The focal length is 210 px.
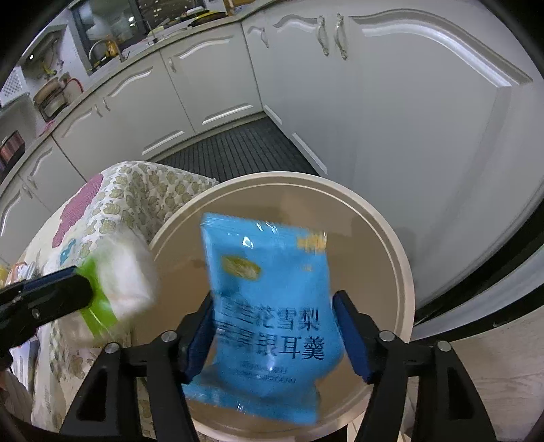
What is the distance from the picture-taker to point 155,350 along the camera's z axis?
0.206ft

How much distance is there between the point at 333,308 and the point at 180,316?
7.96 inches

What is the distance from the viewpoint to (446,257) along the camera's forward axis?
0.27 meters

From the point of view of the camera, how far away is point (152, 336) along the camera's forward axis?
0.547ft

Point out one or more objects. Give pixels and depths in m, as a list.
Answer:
- bin (405, 272): 0.144 m
- blue pouch (269, 306): 0.100 m

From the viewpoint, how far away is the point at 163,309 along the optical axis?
0.21 meters

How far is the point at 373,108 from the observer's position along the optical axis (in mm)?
306

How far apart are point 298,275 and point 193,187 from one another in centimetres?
27.4

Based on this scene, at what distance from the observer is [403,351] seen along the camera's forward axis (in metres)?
0.06

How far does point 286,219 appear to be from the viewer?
266 millimetres

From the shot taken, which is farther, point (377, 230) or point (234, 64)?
point (234, 64)

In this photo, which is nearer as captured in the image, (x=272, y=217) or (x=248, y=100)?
(x=272, y=217)

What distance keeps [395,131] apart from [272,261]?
0.34 meters

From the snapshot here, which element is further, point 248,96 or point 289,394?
point 248,96

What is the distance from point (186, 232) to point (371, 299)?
0.22 meters

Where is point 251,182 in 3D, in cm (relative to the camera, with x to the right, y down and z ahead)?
(-2.6, -6.9, 23.4)

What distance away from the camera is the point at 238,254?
11.1cm

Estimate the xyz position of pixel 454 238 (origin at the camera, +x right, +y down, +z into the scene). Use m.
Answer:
(0.286, -0.006, 0.241)
